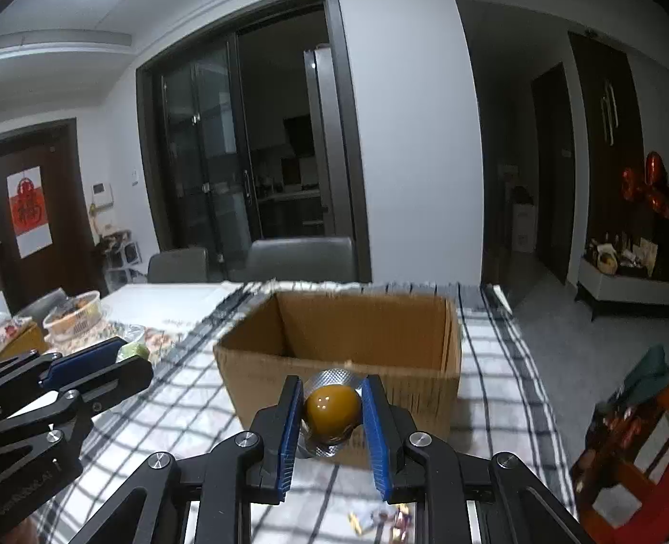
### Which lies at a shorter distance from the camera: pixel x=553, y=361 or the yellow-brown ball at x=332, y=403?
The yellow-brown ball at x=332, y=403.

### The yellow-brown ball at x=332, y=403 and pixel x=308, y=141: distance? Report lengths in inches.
Roughly 152.7 in.

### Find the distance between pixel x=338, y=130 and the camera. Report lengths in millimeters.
Roughly 1453 mm.

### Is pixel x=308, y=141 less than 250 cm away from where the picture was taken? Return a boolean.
False

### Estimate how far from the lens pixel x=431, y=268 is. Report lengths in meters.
Roughly 1.475 m.

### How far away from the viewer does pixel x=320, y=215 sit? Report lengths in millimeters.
Roughly 3555 mm.

